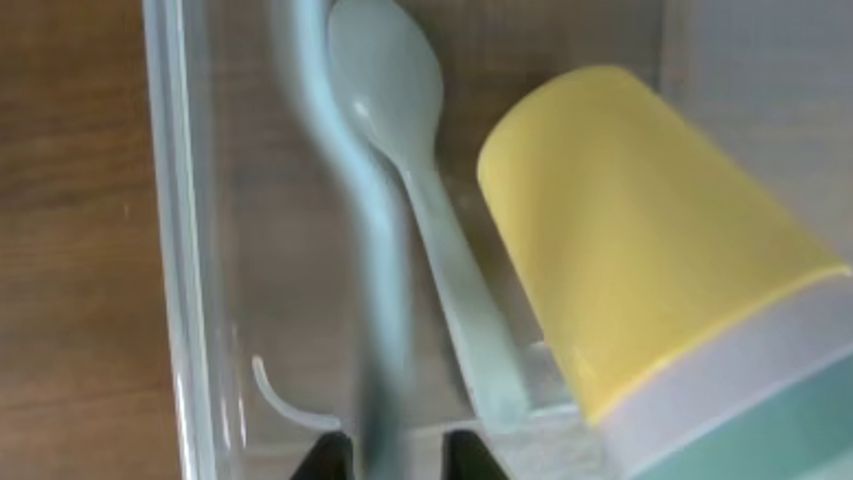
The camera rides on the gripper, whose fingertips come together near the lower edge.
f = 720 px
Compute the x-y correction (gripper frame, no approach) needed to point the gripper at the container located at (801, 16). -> It's 15.2 centimetres to the right and 2.2 centimetres up in the gripper's frame.
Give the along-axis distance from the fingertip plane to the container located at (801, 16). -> Around 20.7 centimetres forward.
